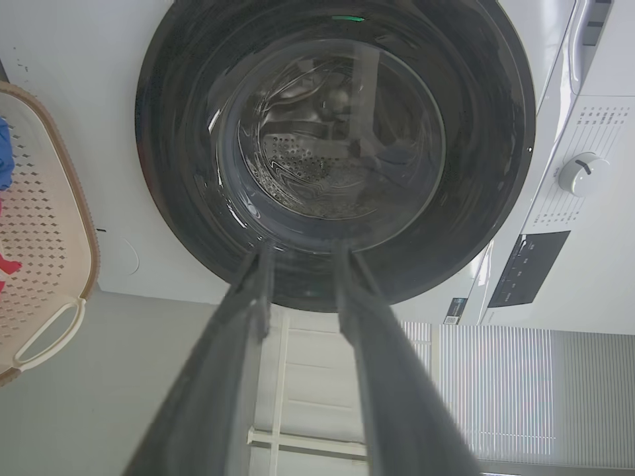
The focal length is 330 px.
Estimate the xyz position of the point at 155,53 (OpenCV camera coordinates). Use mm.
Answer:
(-187, -212, 357)

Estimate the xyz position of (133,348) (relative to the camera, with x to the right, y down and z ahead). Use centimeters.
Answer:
(-47.7, 28.6, 82.3)

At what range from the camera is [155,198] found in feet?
1.50

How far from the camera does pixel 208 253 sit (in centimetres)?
50.3

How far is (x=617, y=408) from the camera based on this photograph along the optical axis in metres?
1.71

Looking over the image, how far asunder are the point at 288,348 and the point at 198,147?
1.85m

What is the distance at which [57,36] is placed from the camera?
0.38 meters

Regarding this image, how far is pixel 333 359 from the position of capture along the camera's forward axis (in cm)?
202.9

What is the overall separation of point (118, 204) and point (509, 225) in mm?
617

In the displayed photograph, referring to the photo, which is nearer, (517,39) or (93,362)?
(517,39)

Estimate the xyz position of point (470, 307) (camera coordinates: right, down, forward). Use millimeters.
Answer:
(271, 123, 584)

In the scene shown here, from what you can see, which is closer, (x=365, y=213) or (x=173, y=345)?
(x=365, y=213)

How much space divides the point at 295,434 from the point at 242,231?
1879mm

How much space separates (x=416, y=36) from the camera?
35.0 centimetres

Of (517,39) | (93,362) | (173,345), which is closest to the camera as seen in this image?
(517,39)

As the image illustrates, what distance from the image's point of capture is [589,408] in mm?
1742

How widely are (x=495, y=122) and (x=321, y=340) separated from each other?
186.5 cm

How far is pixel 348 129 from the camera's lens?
0.47 m

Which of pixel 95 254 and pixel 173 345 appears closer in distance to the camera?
pixel 95 254

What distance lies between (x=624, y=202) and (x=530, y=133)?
23.5 centimetres

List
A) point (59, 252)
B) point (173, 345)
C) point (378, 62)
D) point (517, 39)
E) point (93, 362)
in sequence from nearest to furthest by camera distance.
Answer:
point (517, 39)
point (378, 62)
point (59, 252)
point (93, 362)
point (173, 345)

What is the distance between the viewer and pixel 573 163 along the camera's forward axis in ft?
1.42

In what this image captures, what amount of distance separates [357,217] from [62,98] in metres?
0.46
